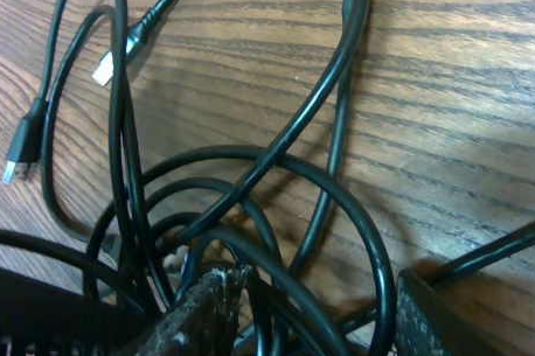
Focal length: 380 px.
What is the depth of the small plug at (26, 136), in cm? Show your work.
Physical span ≈ 4.8 cm
Edge pixels: (18, 179), (34, 101)
Span in pixels = √((34 - 18)² + (179 - 101)²) = 80 px
Depth = focal length × physical span / span in pixels = 380 × 4.8 / 80 = 22.8 cm
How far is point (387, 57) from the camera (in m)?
0.127
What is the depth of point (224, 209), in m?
0.129
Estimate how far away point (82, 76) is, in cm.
21.1
